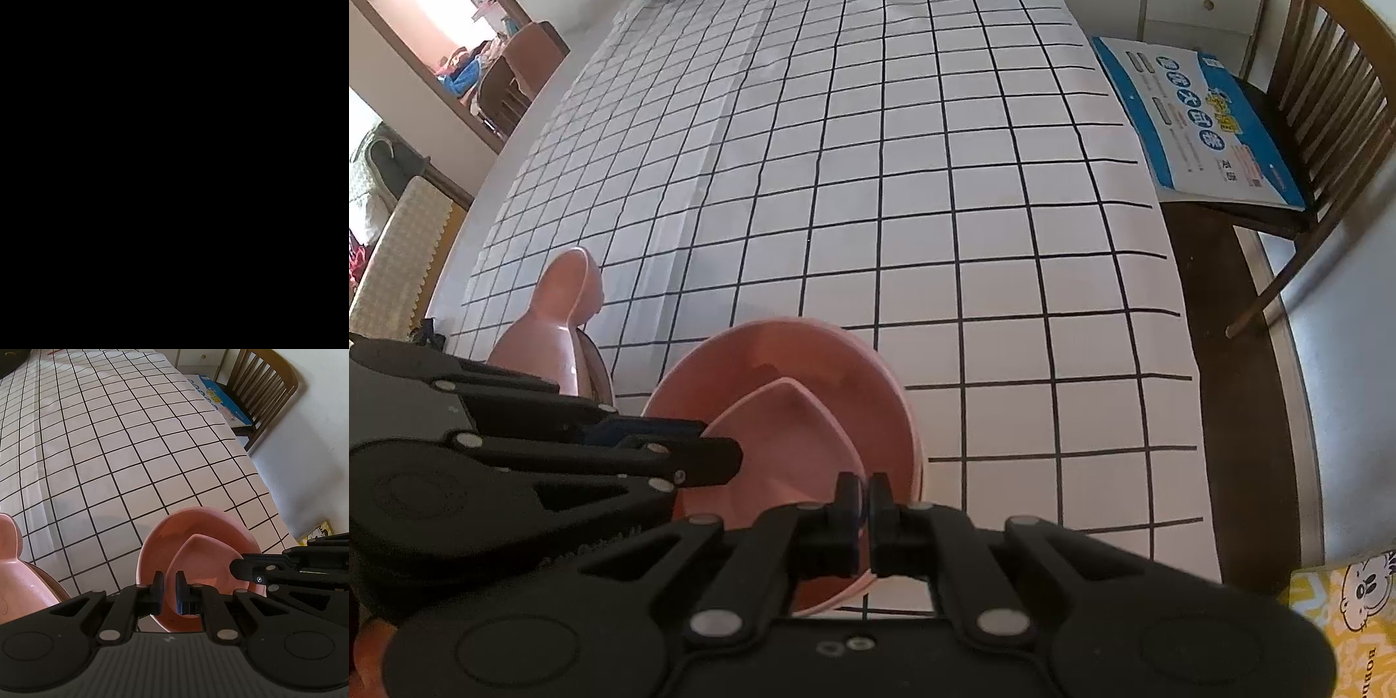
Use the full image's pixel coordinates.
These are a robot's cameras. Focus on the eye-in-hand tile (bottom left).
Pick the farther one: the small dish at (x=206, y=561) or the checked table at (x=117, y=443). Answer in a sentence.
Answer: Measured from the camera, the farther of the small dish at (x=206, y=561) and the checked table at (x=117, y=443) is the checked table.
Estimate the camera's range to the round bowl at (x=171, y=534). (in centimeters) Answer in a sentence.
Answer: The round bowl at (x=171, y=534) lies at roughly 17 centimetres from the camera.
Depth-wise, which is further back, the point at (x=71, y=453) or the point at (x=77, y=548)? Answer in a sentence.
Answer: Between the point at (x=71, y=453) and the point at (x=77, y=548), the object deeper in the scene is the point at (x=71, y=453).
How far away does the point at (x=191, y=561) sit from the point where this was shot (centimeters)? Answer in a sentence.
Answer: The photo places the point at (x=191, y=561) at a depth of 17 centimetres.
